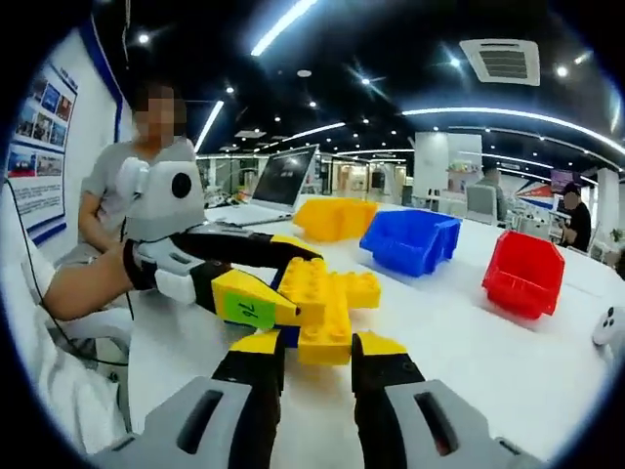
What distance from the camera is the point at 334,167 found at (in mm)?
4724

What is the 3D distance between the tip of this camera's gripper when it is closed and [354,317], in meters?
0.07

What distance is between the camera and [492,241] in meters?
0.45

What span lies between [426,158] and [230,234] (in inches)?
208.31

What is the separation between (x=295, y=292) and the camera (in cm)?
12.1

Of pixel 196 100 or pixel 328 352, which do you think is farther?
pixel 196 100

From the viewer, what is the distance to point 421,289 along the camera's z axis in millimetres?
235

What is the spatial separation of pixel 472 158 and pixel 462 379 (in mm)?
4150

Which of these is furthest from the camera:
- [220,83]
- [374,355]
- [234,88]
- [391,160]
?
[391,160]

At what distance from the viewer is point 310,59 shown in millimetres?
2084

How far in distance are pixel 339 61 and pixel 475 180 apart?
300.2 centimetres

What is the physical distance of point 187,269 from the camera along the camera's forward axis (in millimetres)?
108

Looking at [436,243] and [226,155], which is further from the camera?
[226,155]

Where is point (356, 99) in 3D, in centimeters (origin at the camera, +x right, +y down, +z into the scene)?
(75.3, -259.2, 322.5)

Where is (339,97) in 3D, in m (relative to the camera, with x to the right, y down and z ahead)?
(0.416, -2.602, 3.210)

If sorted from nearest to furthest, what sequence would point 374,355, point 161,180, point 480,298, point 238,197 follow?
point 374,355
point 161,180
point 480,298
point 238,197

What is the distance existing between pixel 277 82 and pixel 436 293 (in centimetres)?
373.7

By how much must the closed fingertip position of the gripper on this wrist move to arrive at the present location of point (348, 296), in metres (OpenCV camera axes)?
(0.014, -0.006, 0.032)

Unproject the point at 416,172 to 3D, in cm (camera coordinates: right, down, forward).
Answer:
(246.3, -157.5, 451.3)

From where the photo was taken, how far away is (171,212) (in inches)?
5.43

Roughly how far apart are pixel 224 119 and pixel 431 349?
209.16 inches

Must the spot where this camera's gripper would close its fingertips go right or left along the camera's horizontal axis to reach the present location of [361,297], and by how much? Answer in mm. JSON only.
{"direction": "right", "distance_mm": 25}

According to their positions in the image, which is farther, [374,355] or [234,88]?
[234,88]

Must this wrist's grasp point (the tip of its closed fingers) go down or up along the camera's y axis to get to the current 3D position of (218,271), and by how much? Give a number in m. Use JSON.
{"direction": "up", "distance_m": 0.034}

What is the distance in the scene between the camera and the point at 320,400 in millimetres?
101

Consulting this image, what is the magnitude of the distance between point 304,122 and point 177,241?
513.3 centimetres

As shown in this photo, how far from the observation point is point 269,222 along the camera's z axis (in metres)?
0.59
